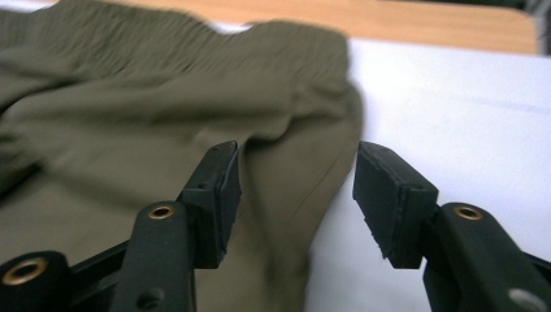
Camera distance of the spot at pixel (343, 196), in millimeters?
Approximately 170 mm.
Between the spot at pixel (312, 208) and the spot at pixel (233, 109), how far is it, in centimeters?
Approximately 9.2 cm.
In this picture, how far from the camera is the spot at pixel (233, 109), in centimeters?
Approximately 20.7 cm.
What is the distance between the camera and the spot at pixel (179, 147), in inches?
Approximately 8.1 in.
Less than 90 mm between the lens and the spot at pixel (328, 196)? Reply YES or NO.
NO.
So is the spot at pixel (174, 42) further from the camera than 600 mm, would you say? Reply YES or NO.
NO.
